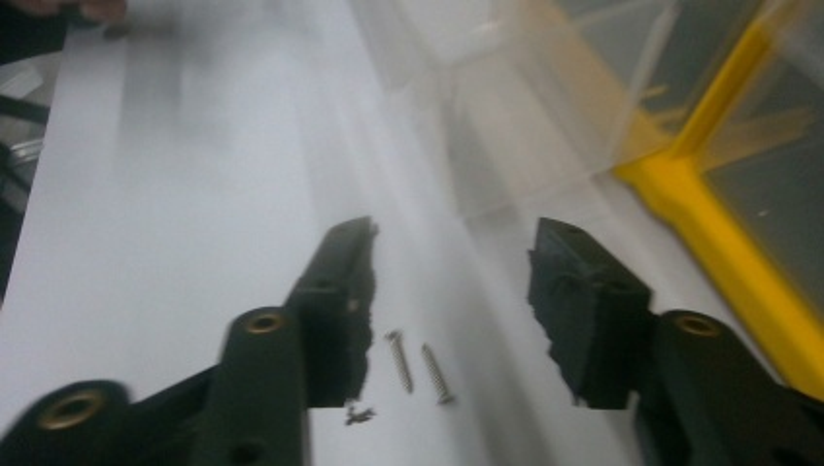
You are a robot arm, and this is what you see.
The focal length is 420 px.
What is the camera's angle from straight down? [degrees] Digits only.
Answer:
30
